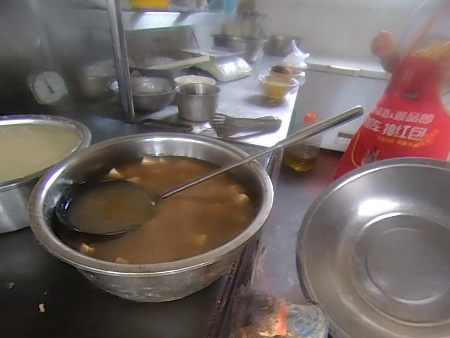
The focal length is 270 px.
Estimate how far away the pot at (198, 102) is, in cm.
90.2
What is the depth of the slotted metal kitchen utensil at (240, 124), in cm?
83.0
